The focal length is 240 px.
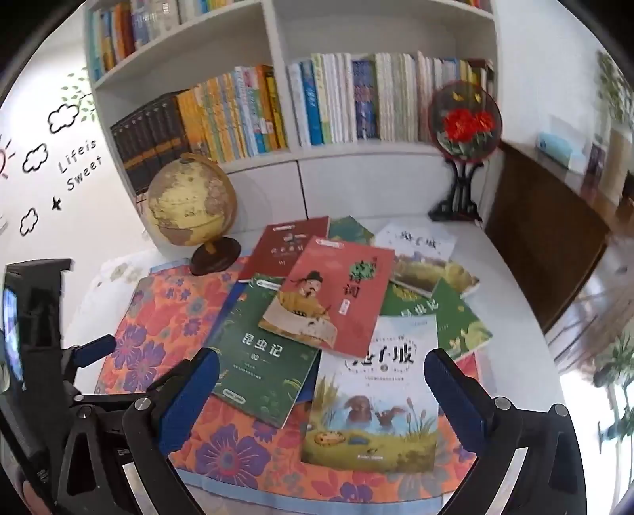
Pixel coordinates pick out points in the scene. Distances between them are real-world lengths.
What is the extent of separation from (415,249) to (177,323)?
0.51 m

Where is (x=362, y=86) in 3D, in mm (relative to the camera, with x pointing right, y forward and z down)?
(93, 404, -428)

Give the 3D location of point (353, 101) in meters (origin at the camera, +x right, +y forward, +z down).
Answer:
(0.074, 0.429, -0.398)

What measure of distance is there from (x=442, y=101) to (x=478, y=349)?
19.93 inches

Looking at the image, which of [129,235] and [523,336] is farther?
[129,235]

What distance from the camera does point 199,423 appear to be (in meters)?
0.29

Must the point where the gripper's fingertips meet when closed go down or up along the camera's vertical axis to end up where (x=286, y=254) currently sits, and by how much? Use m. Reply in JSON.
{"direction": "up", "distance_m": 0.091}

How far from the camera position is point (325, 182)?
0.54 meters

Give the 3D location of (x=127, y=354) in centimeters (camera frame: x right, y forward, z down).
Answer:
(-39.3, 36.7, 15.0)

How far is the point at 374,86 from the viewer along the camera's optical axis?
40.4cm

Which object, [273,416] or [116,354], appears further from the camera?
[116,354]

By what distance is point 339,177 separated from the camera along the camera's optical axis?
53.0 centimetres

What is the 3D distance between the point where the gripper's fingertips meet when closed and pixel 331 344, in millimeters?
212

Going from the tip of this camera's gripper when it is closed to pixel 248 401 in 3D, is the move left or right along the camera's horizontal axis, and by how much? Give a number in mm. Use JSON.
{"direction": "left", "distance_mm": 99}

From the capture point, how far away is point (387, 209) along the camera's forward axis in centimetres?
59.1

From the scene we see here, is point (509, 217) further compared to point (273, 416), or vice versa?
point (509, 217)

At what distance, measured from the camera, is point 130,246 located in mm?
673

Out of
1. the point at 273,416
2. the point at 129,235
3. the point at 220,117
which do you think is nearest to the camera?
the point at 273,416

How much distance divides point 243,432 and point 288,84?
2.094 ft

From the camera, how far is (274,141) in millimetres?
504

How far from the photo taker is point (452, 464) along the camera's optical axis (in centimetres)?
21.5

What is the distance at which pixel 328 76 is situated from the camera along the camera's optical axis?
0.38 m

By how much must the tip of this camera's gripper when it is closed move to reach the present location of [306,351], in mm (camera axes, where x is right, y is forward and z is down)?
(-20, 211, 65)

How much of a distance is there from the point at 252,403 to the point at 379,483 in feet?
0.66

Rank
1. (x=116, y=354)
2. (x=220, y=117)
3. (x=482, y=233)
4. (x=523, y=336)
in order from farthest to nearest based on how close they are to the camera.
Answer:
1. (x=482, y=233)
2. (x=220, y=117)
3. (x=116, y=354)
4. (x=523, y=336)

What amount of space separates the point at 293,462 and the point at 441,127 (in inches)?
26.32
